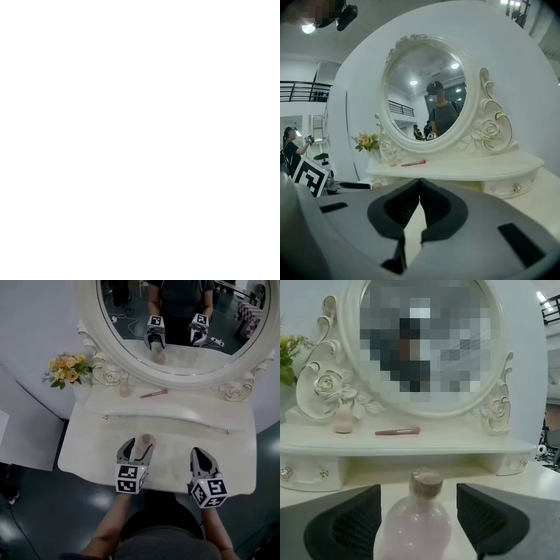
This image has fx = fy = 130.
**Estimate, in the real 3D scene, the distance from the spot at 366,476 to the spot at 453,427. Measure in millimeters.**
265mm

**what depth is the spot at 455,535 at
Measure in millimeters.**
141mm

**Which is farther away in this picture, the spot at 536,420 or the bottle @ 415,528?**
the spot at 536,420

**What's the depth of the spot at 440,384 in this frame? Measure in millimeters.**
348mm

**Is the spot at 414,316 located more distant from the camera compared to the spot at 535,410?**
no

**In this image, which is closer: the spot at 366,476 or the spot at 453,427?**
the spot at 366,476

